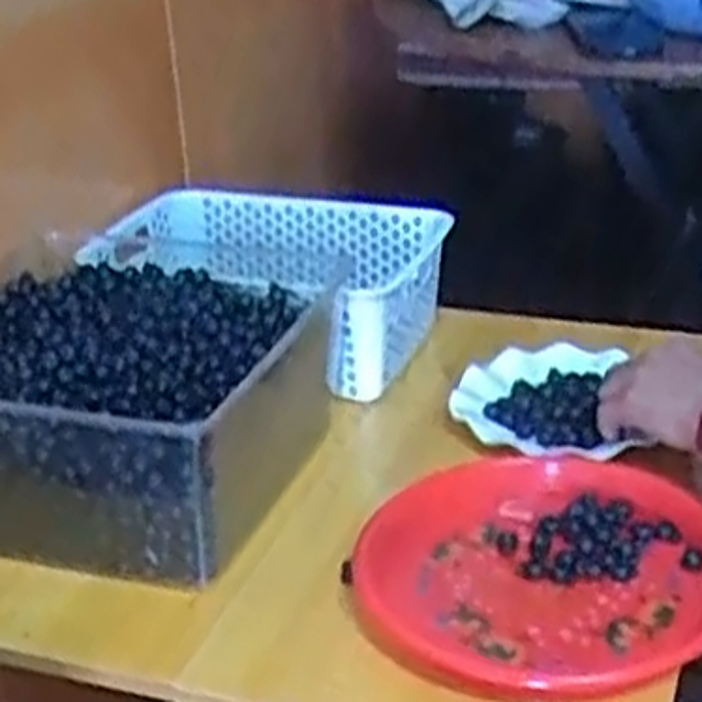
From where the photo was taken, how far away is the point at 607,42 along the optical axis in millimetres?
1249

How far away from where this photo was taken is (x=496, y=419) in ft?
3.389

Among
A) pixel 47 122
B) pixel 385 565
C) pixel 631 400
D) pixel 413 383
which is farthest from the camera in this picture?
pixel 47 122

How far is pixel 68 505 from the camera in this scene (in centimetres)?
87.6

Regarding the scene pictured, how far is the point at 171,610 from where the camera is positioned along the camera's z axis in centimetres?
86.5

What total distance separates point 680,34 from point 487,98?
2.136 ft

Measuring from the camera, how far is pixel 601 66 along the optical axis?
125.5 centimetres

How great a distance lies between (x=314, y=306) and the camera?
3.347 feet

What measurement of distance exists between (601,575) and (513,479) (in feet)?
0.397

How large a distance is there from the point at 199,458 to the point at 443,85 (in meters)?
1.169

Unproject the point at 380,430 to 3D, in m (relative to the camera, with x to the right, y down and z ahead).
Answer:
(0.026, 0.071, 1.114)

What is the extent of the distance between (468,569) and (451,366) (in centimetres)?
37.2

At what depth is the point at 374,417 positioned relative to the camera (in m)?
1.102

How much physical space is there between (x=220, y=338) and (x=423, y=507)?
0.746ft

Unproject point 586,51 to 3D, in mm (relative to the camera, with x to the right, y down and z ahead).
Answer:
(232, -294, 1254)

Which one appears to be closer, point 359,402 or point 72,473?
point 72,473

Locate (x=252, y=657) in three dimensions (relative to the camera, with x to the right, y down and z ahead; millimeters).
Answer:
(-66, 204, 828)

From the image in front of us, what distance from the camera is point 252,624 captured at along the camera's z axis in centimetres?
86.0

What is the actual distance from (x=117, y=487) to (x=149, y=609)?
0.091 meters

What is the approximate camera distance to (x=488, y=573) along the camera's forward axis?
0.860 m

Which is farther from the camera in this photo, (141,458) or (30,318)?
(30,318)

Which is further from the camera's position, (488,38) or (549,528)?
(488,38)

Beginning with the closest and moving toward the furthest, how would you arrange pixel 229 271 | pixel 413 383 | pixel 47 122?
pixel 229 271 → pixel 413 383 → pixel 47 122
